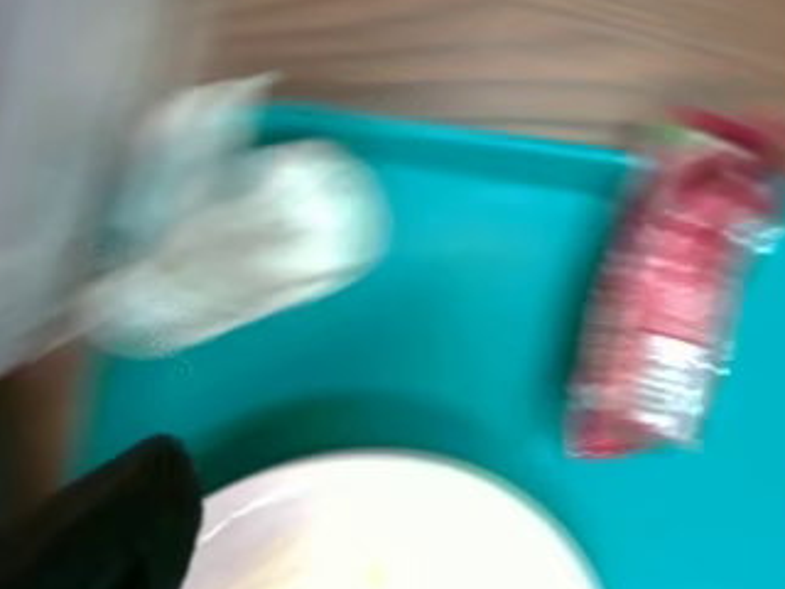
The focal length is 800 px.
In image terms, is the needed movement of the red crinkled snack wrapper to the left or to the right to align it with the gripper? left
State whether the gripper appears to the left or right of the white plate near (x=364, y=541) in the photo. right
To put the white plate near (x=364, y=541) at the red crinkled snack wrapper, which way in the frame must it move? Answer with up or down. up
